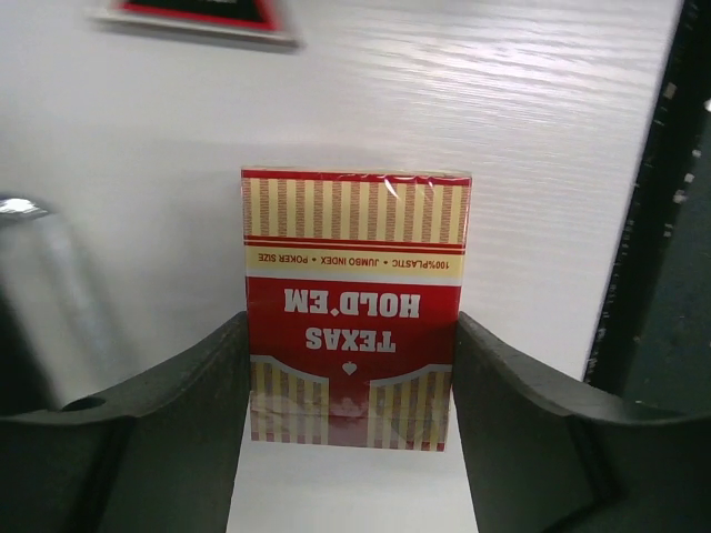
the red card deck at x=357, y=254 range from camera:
5in
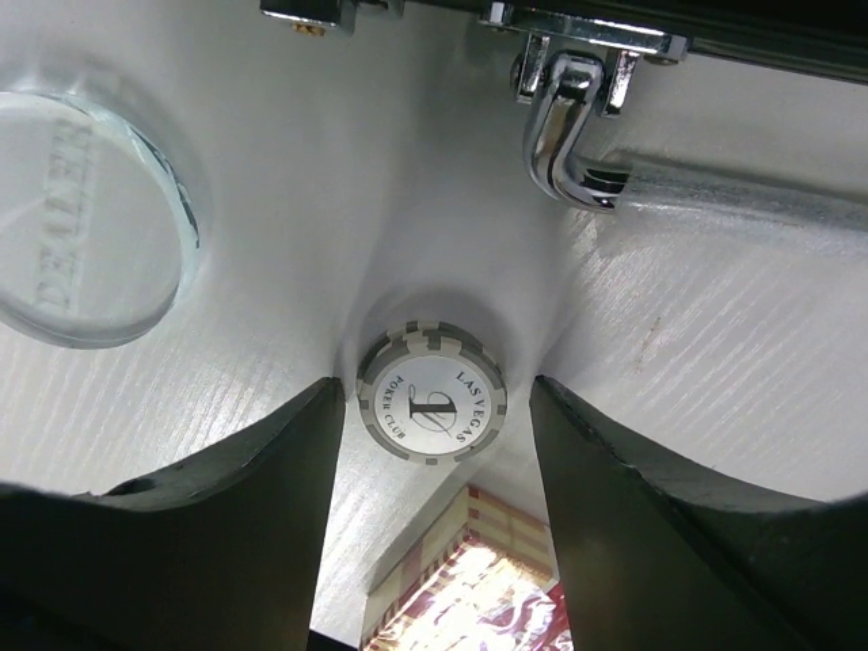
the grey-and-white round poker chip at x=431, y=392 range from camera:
6in
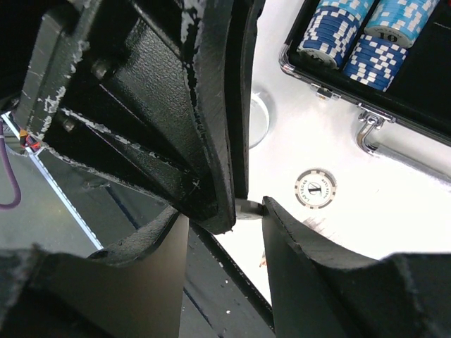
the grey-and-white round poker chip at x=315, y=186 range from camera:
11in
